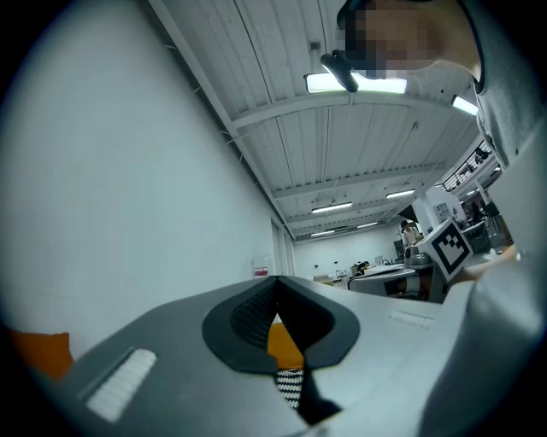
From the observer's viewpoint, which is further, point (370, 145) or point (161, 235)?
point (370, 145)

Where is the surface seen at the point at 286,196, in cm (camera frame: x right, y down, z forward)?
(27.0, -42.2, 284.0)

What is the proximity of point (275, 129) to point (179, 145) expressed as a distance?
1.261 m

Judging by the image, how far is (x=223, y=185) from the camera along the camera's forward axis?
130.8 centimetres

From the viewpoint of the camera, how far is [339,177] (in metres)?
2.594

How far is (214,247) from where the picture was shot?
39.25 inches

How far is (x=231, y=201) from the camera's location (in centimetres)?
140.8

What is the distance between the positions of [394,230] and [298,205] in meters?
4.589

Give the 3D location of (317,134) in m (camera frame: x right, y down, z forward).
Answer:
(0.630, -1.195, 1.668)

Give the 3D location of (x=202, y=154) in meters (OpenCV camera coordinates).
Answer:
(-0.656, -0.561, 1.022)

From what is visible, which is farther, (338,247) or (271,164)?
(338,247)

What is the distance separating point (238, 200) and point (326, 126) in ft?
5.207

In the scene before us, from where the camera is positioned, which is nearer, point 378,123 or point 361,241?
point 378,123

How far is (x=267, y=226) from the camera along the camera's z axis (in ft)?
8.480

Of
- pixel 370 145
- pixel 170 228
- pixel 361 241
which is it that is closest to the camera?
pixel 170 228

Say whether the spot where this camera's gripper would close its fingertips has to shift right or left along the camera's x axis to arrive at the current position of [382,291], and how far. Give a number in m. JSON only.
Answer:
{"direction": "right", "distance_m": 0.140}

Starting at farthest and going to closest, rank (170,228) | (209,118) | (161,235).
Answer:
1. (209,118)
2. (170,228)
3. (161,235)

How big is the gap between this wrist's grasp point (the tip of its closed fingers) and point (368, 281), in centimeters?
14.0

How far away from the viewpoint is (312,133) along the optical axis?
1654mm

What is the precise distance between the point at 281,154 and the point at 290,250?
3587 millimetres

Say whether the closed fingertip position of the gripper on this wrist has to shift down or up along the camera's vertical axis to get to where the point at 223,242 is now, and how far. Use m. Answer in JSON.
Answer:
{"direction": "down", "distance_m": 0.195}

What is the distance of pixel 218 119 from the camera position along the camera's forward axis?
1.310 m

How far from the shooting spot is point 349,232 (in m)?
4.720

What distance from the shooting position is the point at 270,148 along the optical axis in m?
1.848

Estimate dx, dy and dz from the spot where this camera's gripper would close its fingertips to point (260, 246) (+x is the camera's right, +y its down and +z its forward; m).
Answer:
(-0.232, 0.428, 1.884)

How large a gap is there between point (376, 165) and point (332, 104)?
1908mm

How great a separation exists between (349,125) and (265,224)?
2.213 metres
